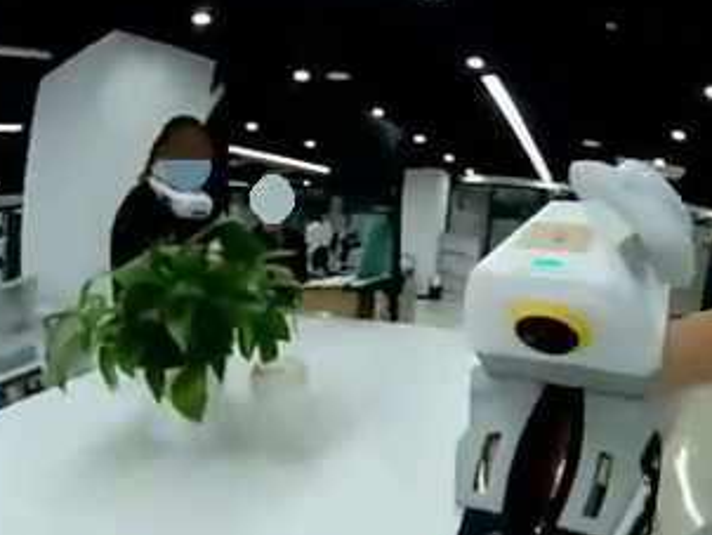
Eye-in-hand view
What depth does the camera see the point at (696, 203) at? Give it in cm. -> 448.4 centimetres
Measure how far the point at (567, 213) and the point at (244, 154) are from each other. Give it in cm. -> 508.5 centimetres
What's the z-distance of the point at (567, 213) from the camera? Give it in cm. -> 16.1 centimetres
depth of the point at (81, 397)
Give it in cm. -> 93.7 centimetres
Estimate how far from the lens the point at (244, 154) is. Give it in cm. -> 495.3 centimetres
